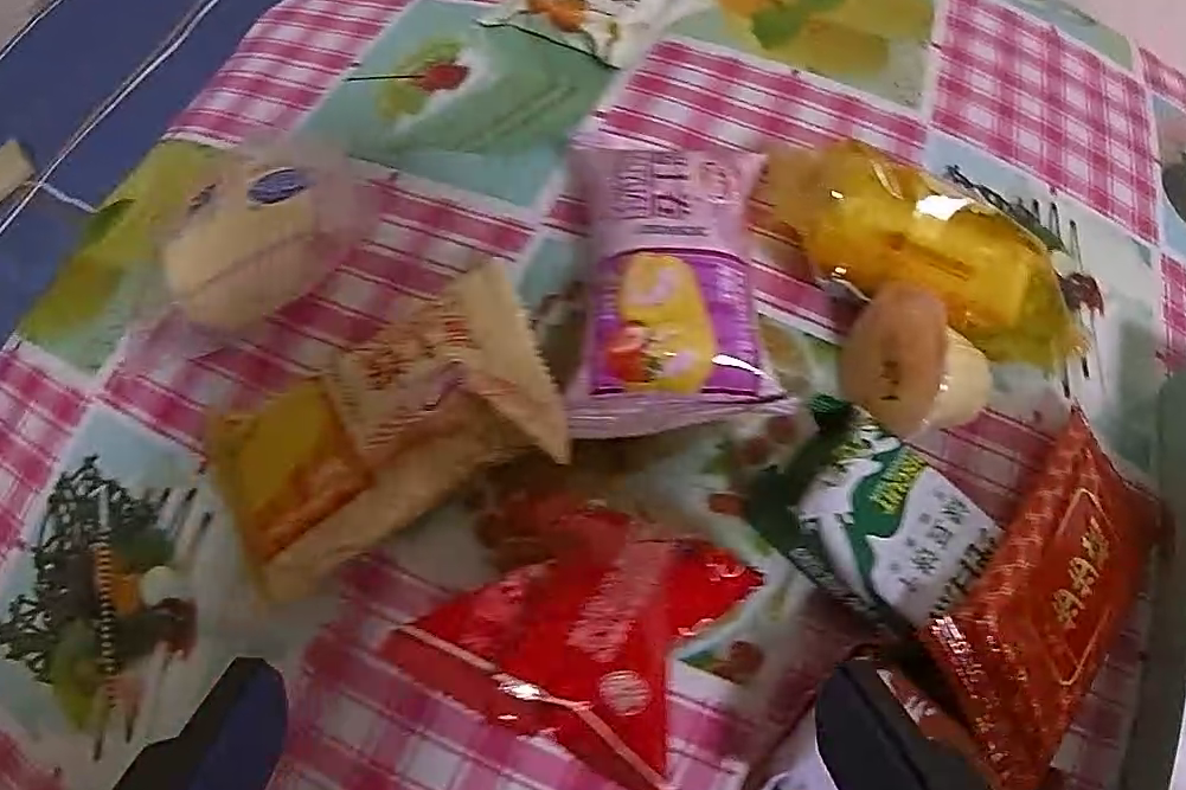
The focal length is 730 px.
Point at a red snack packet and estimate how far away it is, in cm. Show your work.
Position in the image: (559, 648)
Edge pixels: (519, 731), (625, 517)
Apparent size = √((625 − 519)² + (731 − 517)²) = 239 px
Physical size ≈ 4.9 cm
Distance = focal length × physical size / apparent size = 730 × 4.9 / 239 = 15.0 cm
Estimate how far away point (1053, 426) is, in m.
0.197
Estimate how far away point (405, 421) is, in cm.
17.0
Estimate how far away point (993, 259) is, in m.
0.179
